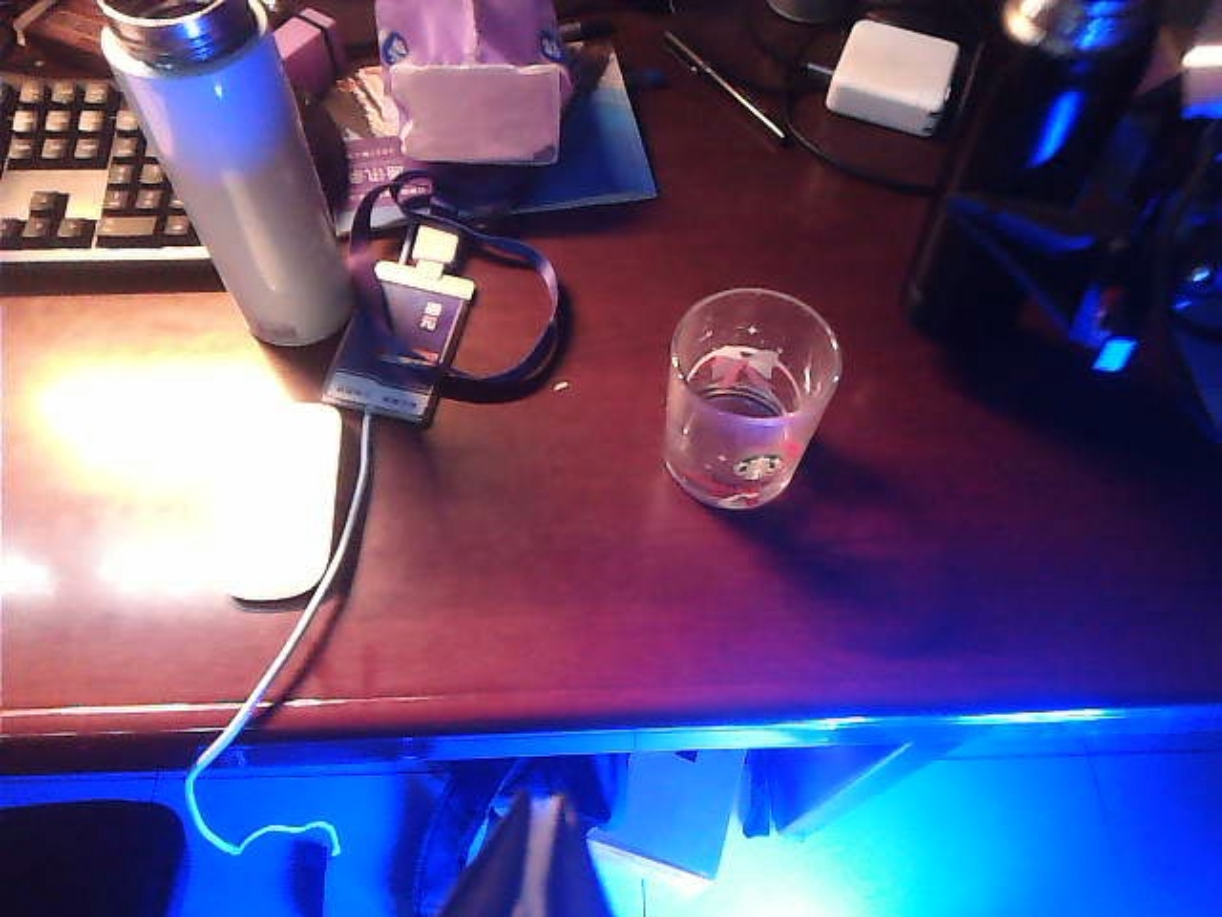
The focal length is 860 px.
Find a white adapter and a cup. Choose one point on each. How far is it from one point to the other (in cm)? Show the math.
White adapter: pixel (892, 75), depth: about 60.6 cm
Cup: pixel (753, 383), depth: about 45.2 cm
Offset across the image: about 25.6 cm
Depth offset = 60.6 - 45.2 = 15.4 cm
Total distance = sqrt(offset across the image^2 + depth offset^2) = sqrt(25.6^2 + 15.4^2) = 29.9 cm
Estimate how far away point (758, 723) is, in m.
0.418
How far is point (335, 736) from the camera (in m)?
0.407
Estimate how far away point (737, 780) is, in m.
1.004
